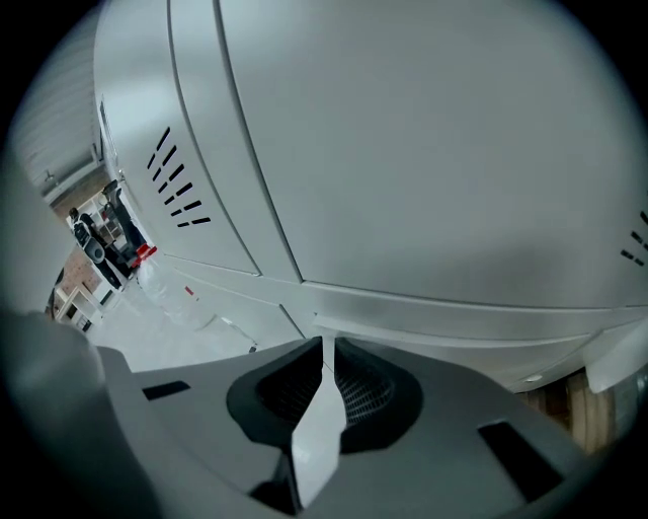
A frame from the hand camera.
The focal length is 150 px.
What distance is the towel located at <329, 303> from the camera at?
I can't spot any towel.
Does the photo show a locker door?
Yes.
